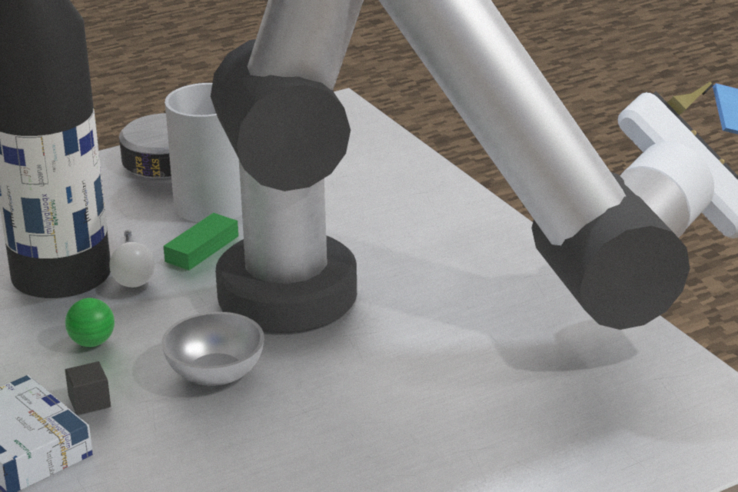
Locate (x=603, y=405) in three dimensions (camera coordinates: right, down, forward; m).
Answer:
(0.180, 0.122, 1.223)

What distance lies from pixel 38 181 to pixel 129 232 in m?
0.158

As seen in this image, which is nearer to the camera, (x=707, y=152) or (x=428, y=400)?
(x=428, y=400)

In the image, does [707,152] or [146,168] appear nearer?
[707,152]

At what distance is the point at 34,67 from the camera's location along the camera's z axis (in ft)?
4.136

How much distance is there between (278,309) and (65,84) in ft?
0.819

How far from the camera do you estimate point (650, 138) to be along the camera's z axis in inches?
52.34

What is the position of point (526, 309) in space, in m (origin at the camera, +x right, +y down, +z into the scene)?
(0.132, 0.053, 1.342)

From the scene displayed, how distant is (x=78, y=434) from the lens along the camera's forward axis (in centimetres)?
116.0

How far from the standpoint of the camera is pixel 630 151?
305.4 centimetres

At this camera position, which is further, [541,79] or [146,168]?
[146,168]

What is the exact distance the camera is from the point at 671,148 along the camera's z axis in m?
1.305

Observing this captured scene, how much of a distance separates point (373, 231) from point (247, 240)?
17.9cm

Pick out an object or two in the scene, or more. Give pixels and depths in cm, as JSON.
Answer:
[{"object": "mug", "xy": [201, 157], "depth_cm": 144.4}, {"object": "block", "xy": [88, 387], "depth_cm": 121.2}]

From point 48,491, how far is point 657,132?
0.574m

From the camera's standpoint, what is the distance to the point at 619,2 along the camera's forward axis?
3715mm

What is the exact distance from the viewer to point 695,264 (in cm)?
269.0

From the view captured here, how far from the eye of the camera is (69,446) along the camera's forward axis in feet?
3.801
